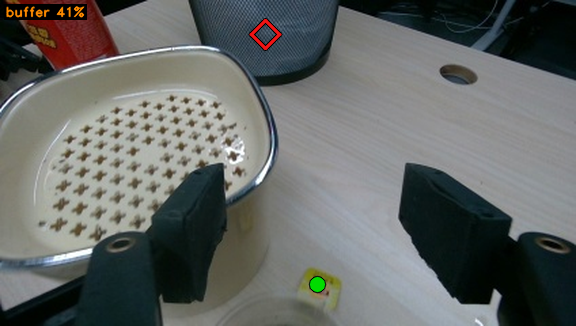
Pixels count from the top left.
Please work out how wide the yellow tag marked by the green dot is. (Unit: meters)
~0.029 m.

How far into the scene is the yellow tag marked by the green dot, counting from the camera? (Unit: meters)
~0.227 m.

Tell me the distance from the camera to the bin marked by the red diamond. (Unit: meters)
~0.340 m.

